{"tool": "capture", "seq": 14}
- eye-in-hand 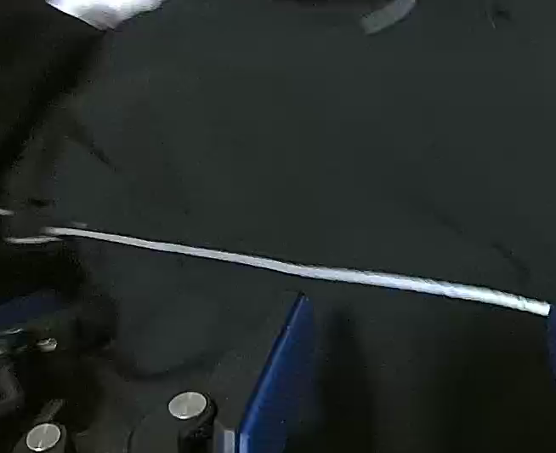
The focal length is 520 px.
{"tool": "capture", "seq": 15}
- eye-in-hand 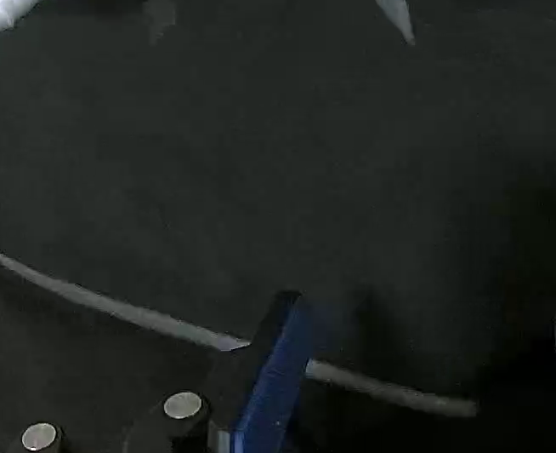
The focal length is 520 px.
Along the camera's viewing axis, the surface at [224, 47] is 230 mm out.
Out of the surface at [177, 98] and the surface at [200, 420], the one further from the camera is the surface at [177, 98].
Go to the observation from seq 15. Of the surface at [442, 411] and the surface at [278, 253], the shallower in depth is the surface at [442, 411].
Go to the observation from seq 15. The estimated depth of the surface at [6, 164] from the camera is 257 mm.
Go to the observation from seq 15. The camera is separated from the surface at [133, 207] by 218 mm.
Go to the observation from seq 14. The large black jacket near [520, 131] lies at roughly 169 mm from the camera.
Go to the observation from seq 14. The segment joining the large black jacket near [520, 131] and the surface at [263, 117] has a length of 103 mm.
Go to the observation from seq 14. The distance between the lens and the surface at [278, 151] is 204 mm.
